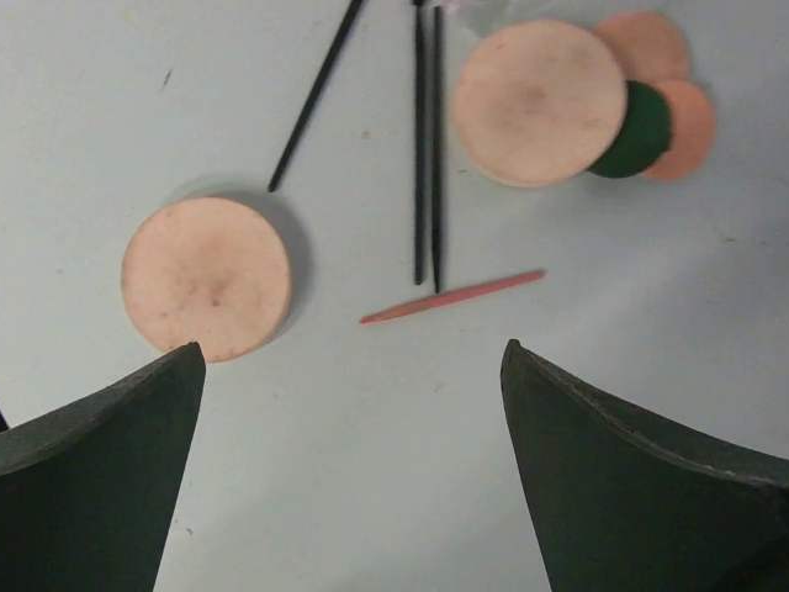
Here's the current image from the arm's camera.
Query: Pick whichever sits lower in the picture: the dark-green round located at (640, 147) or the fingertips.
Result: the fingertips
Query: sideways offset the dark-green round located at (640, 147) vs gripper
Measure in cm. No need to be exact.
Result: 15 cm right
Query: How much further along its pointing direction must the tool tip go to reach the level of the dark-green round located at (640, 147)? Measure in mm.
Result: ~156 mm
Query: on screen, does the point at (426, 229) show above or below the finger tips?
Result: above
